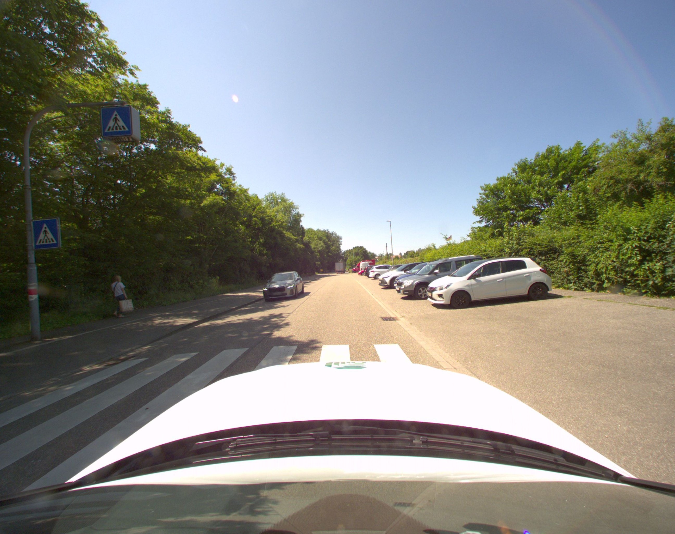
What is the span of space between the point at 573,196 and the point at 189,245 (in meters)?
25.4

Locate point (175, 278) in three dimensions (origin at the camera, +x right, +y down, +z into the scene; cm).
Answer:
(-1064, 84, 1612)

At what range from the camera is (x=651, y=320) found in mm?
4880

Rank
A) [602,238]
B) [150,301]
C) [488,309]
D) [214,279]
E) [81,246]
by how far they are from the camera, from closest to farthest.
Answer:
1. [488,309]
2. [602,238]
3. [81,246]
4. [150,301]
5. [214,279]

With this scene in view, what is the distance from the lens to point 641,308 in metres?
5.68

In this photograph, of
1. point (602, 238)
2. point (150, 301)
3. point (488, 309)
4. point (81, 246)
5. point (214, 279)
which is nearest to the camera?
point (488, 309)

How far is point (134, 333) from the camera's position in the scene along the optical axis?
7144mm

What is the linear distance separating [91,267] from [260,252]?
67.6ft

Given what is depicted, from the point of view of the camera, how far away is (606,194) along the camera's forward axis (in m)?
9.90

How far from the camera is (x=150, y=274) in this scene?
14.4 meters

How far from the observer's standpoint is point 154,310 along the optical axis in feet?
37.0

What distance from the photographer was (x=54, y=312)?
33.7 feet

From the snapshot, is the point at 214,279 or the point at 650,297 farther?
the point at 214,279

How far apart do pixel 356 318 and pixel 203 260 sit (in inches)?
736

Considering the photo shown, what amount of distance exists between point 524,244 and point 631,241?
4.17m

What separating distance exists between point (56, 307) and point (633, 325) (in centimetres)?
1544

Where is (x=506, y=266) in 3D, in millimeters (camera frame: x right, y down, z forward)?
(6198, 49, 9537)

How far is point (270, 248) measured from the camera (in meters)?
35.5

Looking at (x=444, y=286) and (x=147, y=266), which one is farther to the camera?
(x=147, y=266)

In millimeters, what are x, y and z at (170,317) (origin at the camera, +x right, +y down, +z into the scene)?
(-6364, 1885, 9354)

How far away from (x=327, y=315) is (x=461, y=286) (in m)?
4.49

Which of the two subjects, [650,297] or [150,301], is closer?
[650,297]

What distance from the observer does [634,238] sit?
7098 millimetres
